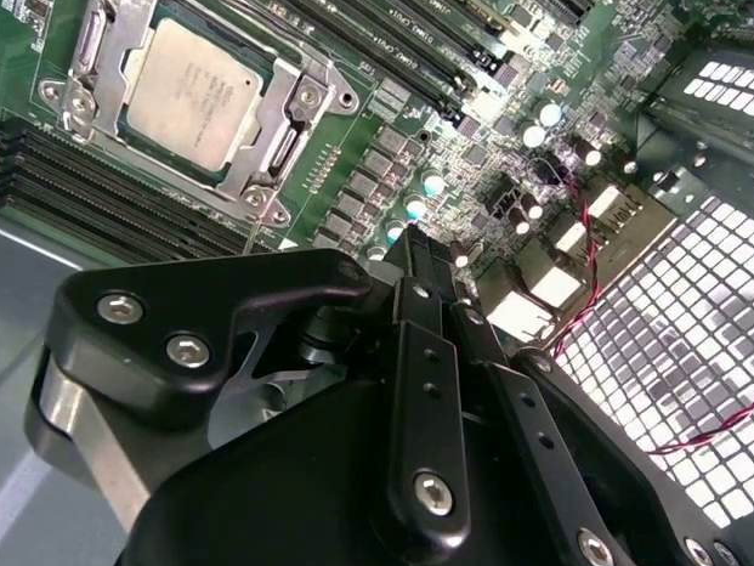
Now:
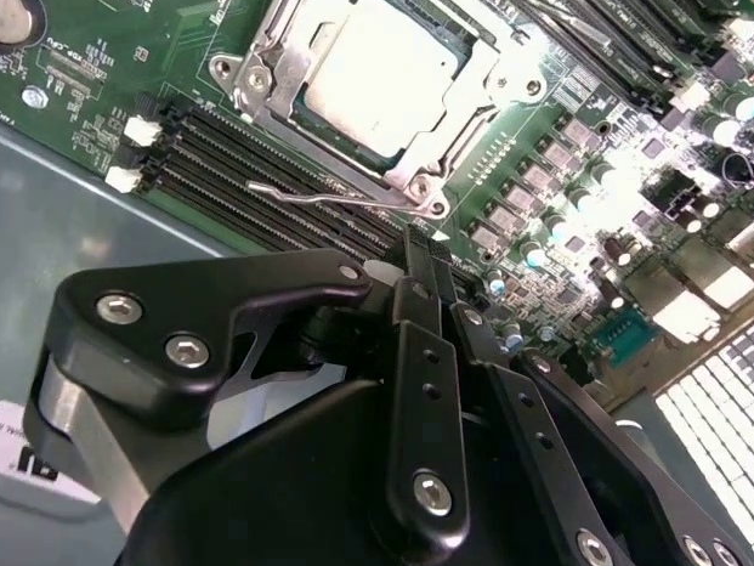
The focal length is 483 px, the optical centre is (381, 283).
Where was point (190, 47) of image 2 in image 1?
[18, 74]
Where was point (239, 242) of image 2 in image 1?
[100, 254]
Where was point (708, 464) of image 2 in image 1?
hidden
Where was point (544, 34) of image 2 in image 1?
[346, 51]
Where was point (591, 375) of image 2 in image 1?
hidden
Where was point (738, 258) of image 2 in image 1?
[566, 257]
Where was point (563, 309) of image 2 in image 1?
hidden
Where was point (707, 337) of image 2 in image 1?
[543, 335]
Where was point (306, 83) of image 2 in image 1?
[126, 104]
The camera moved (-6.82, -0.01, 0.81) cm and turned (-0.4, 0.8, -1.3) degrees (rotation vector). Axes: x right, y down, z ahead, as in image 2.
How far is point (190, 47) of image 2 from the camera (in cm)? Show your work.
Match in image 1: (18, 74)
Lens distortion: small
Corrected for the turn = (18, 74) rotated by (0.4, -0.8, 1.3) degrees = (11, 59)
Disparity in x = 11 − 190 = -179 px
Pixels from centre = 11 − 381 = -370 px
Depth = (focal length × move right − pixels from centre × move ahead) / disparity = (483 × (-6.82) − (-370) × 0.81) / (-179) = (-3294.06 − (-299.7)) / (-179) = -2994.36 / (-179) = 16.7 cm
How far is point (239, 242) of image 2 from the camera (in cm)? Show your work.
Match in image 1: (100, 254)
Lens distortion: small
Corrected for the turn = (100, 254) rotated by (0.4, -0.8, 1.3) degrees = (92, 244)
Disparity in x = 92 − 239 = -147 px
Pixels from centre = 92 − 381 = -289 px
Depth = (focal length × move right − pixels from centre × move ahead) / disparity = (483 × (-6.82) − (-289) × 0.81) / (-147) = (-3294.06 − (-234.09)) / (-147) = -3059.97 / (-147) = 20.8 cm
